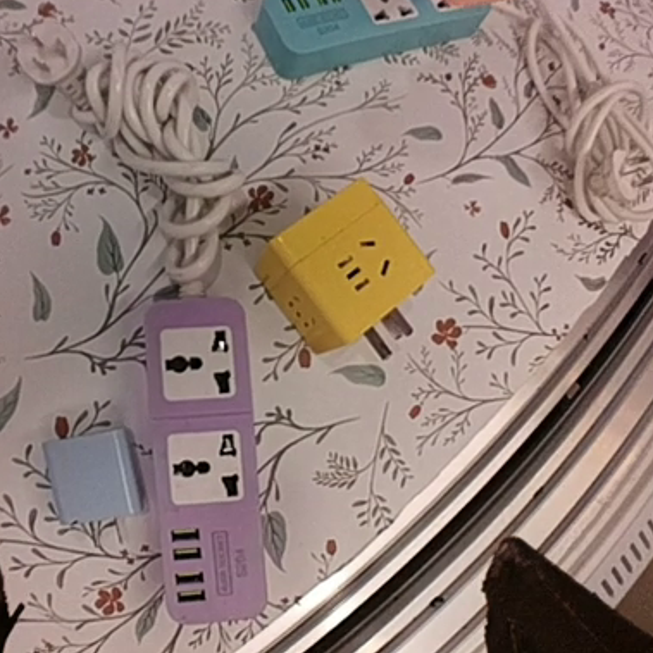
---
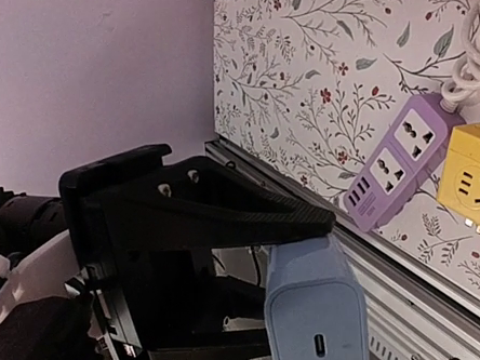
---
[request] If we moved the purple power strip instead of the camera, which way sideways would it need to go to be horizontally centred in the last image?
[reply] Left
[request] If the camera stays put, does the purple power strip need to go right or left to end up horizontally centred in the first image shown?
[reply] Right
